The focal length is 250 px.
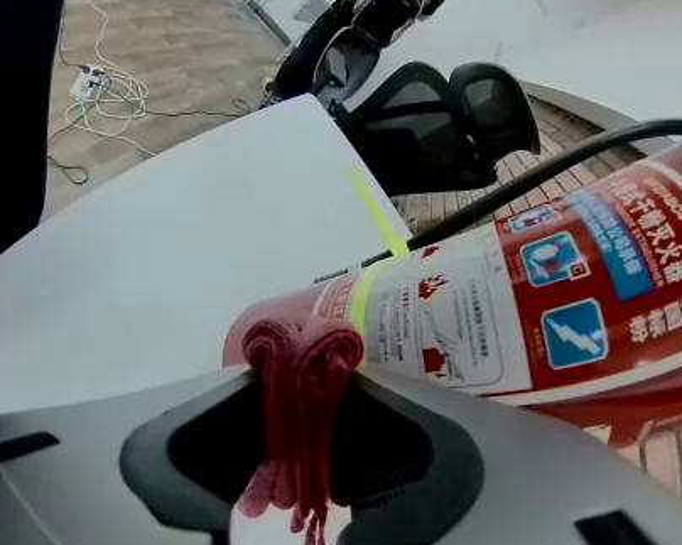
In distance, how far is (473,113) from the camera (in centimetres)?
54.8

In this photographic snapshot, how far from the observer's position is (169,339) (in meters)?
0.18

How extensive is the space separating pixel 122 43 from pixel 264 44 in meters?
1.35

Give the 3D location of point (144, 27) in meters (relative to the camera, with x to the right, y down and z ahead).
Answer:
(-1.141, -1.463, 0.846)

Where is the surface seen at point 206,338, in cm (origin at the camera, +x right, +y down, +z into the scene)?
(-11.8, 6.1, 20.9)

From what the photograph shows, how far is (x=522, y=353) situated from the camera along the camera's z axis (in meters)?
0.08

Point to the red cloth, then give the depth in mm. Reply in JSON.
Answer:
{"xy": [292, 414], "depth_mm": 89}

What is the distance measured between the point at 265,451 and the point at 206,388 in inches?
1.42

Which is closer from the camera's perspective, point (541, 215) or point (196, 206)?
point (541, 215)

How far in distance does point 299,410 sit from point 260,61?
2394 mm

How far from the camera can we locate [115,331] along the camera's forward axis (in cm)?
15.2

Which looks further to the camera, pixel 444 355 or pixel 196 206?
pixel 196 206

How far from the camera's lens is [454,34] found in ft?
5.10

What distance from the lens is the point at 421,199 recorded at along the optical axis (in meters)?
1.20

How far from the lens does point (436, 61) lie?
1762 mm

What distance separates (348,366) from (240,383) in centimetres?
4.2

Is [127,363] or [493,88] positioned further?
[493,88]

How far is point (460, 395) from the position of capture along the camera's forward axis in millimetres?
78
